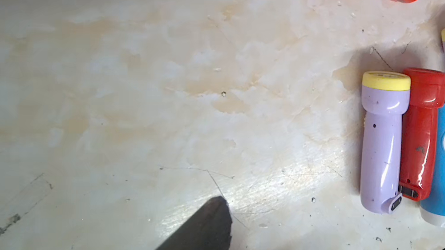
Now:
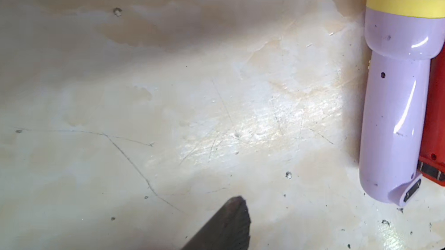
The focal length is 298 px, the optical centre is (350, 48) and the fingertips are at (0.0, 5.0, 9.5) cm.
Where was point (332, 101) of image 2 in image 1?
[341, 146]
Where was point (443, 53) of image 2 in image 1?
[409, 111]
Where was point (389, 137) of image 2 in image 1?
[379, 166]
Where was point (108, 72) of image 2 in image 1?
[214, 130]
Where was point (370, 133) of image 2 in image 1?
[367, 164]
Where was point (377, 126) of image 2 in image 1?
[372, 158]
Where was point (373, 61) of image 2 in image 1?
[367, 118]
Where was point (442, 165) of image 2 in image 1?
[414, 186]
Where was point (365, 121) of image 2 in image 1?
[363, 157]
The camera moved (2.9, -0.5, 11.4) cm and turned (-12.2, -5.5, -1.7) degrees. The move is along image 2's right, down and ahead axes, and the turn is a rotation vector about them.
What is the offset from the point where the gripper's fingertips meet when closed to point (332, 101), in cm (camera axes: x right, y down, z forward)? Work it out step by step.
In image 1: (341, 146)
Lens distortion: small
With the camera's turn undone = (341, 146) rotated by (12.2, 5.5, 1.7) degrees = (368, 80)
Parallax in x = 368 - 332 = 36 px
Pixels from centre = 368 - 350 = 18 px
Depth = (focal length * move right - pixels from centre * move ahead) / parallax = (298 * 2.9 - 18 * 11.4) / 36 = (864.2 - 205.2) / 36 = 659 / 36 = 18.3 cm
Right of the camera: about -1.1 cm
Down from the camera: about 3.1 cm
Offset = (right, down, depth) - fingertips = (-1.1, 3.1, 18.3) - (0.0, 5.0, 9.5) = (-1.1, -1.9, 8.8) cm
Between the fingers? no
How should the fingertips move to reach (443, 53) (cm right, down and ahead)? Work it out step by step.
In image 1: (409, 111)
Lens distortion: small
With the camera's turn undone = (409, 111) rotated by (12.2, 5.5, 1.7) degrees = (437, 49)
Parallax in x = 437 - 443 = -6 px, too small to triangulate
Estimated depth: about 18.3 cm
Right of the camera = (x - centre x) * depth / focal length = (443 - 350) * 18.3 / 298 = 5.7 cm
Down from the camera = (y - centre y) * depth / focal length = (53 - 48) * 18.3 / 298 = 0.3 cm
Offset = (right, down, depth) - fingertips = (5.7, 0.3, 18.3) - (0.0, 5.0, 9.5) = (5.7, -4.7, 8.8) cm
Between the fingers? no
